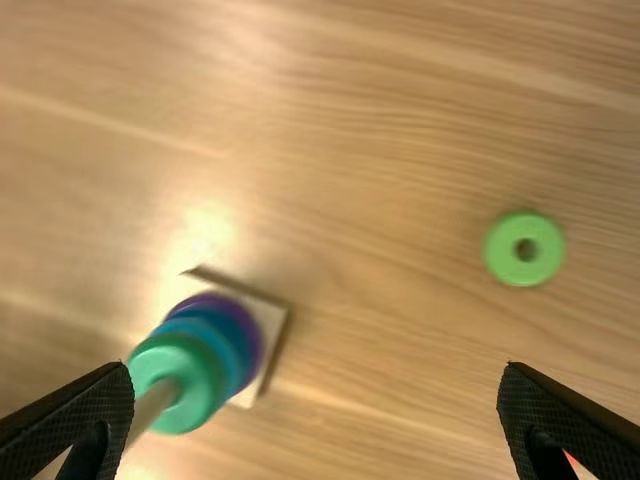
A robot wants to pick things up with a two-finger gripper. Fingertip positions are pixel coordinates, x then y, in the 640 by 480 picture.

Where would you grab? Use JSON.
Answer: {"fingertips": [[500, 294], [531, 200]]}

